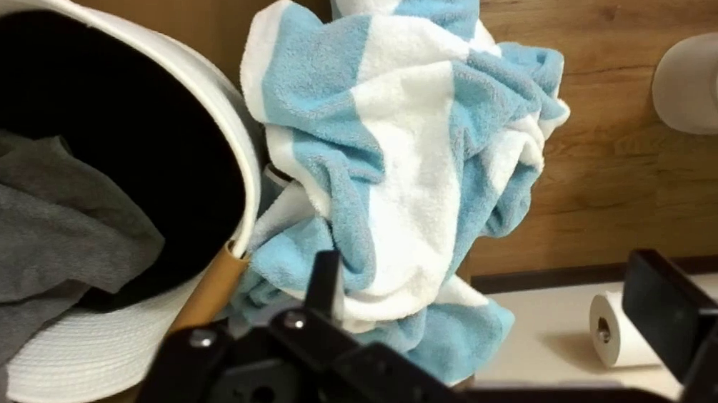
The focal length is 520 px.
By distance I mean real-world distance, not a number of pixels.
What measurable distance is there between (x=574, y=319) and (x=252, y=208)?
83.4cm

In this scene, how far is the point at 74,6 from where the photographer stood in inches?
16.77

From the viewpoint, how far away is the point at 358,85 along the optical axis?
1.607 feet

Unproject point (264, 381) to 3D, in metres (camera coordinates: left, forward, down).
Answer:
(0.020, 0.113, 0.039)

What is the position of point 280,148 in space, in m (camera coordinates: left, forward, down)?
(0.075, 0.511, -0.051)

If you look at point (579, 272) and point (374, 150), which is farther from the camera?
point (579, 272)

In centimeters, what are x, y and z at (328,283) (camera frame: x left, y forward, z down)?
(0.8, 13.8, 2.2)

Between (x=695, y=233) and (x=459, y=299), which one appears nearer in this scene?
(x=459, y=299)

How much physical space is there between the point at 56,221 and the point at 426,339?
1.371ft

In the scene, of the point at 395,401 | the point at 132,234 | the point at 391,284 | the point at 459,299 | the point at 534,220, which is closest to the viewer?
the point at 395,401

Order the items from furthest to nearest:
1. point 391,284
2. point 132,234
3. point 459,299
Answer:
1. point 132,234
2. point 459,299
3. point 391,284

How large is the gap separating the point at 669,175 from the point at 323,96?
44.38 inches

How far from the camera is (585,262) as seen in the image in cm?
131.2

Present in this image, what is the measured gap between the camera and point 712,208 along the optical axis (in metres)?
1.29

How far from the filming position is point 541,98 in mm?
539

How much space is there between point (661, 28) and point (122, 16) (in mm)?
1146

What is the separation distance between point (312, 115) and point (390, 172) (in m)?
0.09

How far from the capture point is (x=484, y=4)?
1.20m

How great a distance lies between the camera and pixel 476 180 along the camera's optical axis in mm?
503

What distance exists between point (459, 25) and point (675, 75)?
86.4cm

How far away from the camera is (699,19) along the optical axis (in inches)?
47.68

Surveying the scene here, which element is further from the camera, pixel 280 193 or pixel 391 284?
pixel 280 193

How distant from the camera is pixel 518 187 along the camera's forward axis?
53.5cm
